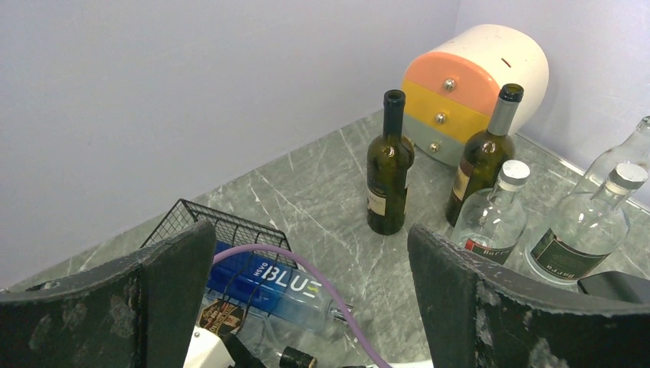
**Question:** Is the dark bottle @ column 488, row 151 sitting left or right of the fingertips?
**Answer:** It's right for the dark bottle @ column 488, row 151.

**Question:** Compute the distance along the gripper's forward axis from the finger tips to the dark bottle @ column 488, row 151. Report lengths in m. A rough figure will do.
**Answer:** Estimated 0.27 meters.

